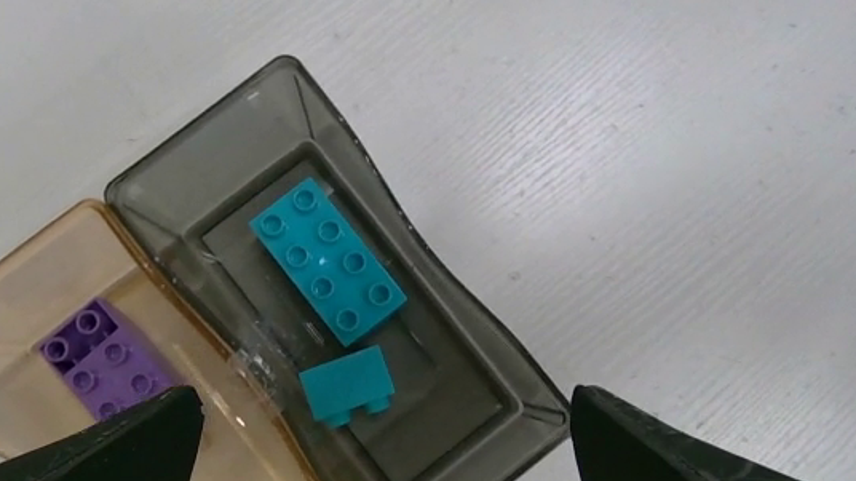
If the teal lego at [313, 243] were picked up and set down at the purple lego at [104, 361], it would have traveled across the image to the left.
The way the teal lego at [313, 243] must go, vertically in the frame, to land at the purple lego at [104, 361] is down.
